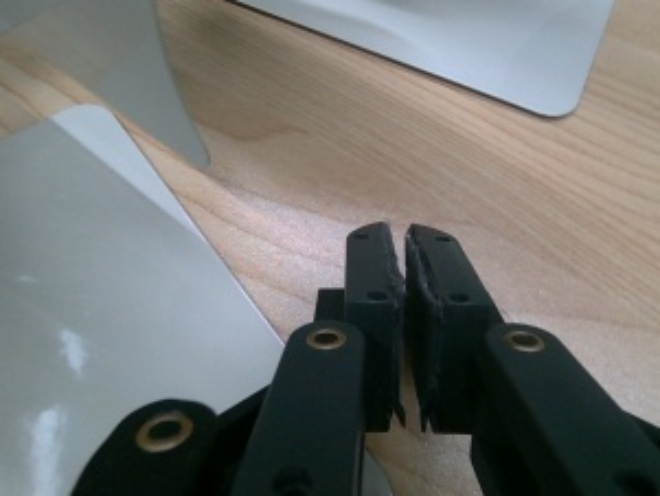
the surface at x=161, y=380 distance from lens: 104 mm
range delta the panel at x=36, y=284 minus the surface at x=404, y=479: 23 mm
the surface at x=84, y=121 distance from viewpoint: 140 mm
